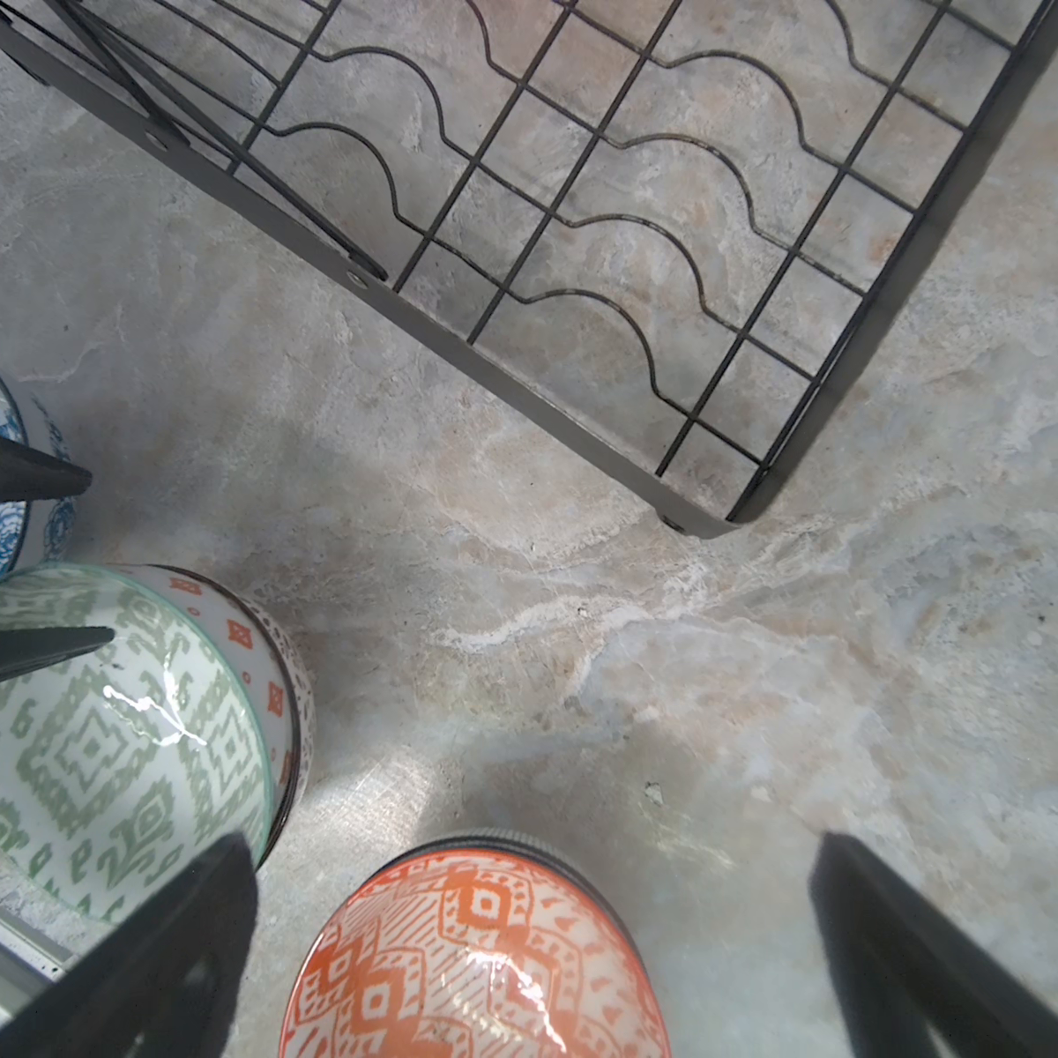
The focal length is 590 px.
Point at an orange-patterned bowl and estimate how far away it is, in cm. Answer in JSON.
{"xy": [472, 953], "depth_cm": 16.1}
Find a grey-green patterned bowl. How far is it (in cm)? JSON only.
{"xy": [108, 755], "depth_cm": 21.9}
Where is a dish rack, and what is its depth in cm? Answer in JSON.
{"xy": [643, 200], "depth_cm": 25.3}
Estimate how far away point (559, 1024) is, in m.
0.153
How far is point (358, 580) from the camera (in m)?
0.261
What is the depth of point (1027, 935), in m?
0.228
